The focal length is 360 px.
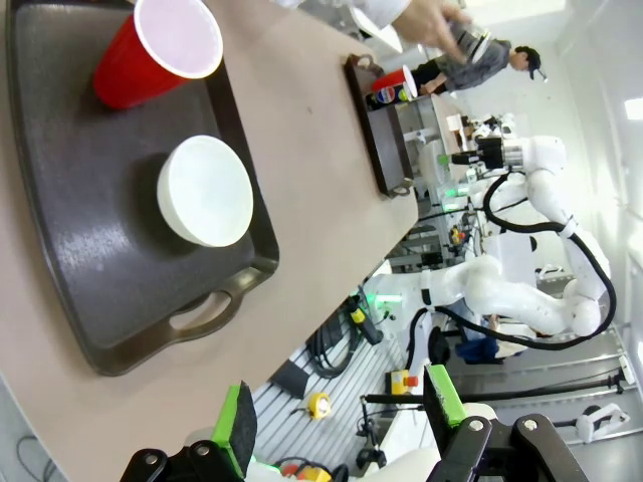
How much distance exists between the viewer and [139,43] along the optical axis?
21.9cm

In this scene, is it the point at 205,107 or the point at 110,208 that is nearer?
the point at 110,208

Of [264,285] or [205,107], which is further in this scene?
[264,285]

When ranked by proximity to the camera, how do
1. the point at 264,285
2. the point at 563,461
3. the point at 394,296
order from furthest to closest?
the point at 394,296 → the point at 264,285 → the point at 563,461

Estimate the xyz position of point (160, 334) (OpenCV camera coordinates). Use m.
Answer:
(-0.152, 0.083, 0.314)

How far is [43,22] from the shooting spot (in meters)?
0.225

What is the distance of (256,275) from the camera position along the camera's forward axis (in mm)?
446

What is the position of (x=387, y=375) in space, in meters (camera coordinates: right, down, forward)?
(0.223, 0.432, 1.163)

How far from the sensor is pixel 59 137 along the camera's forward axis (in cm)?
25.2

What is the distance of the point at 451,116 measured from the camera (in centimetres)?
254.6

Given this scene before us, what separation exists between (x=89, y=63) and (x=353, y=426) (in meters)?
0.984

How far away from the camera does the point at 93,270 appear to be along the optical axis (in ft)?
0.902

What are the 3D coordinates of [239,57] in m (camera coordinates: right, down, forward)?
(-0.123, -0.286, 0.492)

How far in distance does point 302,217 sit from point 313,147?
0.151m

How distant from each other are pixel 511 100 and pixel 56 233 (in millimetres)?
4238

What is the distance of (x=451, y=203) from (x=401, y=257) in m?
0.868

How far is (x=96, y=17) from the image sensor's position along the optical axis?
28.0 cm

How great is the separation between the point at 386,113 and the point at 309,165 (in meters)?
0.565

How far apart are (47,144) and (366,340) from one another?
3.139ft

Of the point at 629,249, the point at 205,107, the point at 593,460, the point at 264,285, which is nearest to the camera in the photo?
the point at 205,107

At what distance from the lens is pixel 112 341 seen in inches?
11.03

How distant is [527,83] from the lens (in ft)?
10.762
